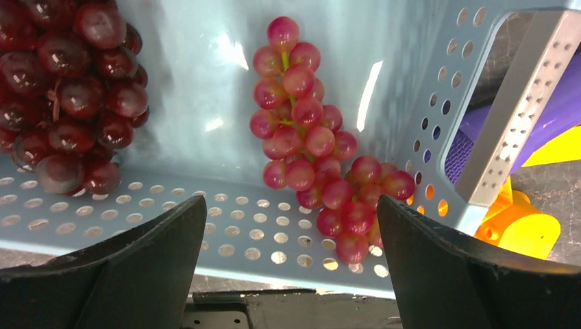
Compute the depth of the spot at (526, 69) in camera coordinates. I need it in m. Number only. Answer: 0.110
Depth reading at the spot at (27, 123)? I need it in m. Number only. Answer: 0.151
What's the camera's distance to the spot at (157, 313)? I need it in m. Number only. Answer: 0.095
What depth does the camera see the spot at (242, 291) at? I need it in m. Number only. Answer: 0.280
